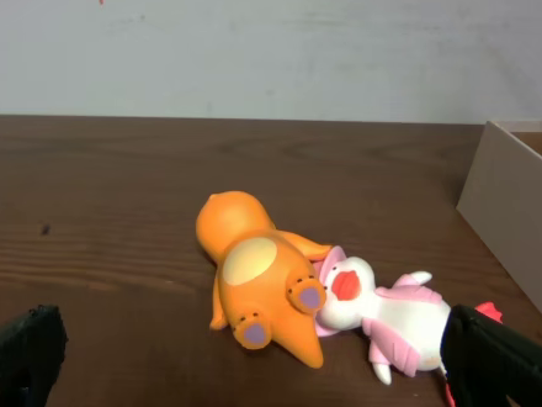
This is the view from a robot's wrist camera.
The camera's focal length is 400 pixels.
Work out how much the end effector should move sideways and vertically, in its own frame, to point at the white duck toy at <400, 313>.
To center the white duck toy at <400, 313> on the tool axis, the gripper moves 9.9 cm right and 11.5 cm down.
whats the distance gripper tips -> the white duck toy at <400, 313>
Around 19.6 cm to the white duck toy at <400, 313>.
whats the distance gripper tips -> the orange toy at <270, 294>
Around 15.4 cm to the orange toy at <270, 294>.
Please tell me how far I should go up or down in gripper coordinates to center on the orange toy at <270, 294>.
The up/down offset of the orange toy at <270, 294> from the tool axis, in the gripper's own frame, is 9.5 cm down.
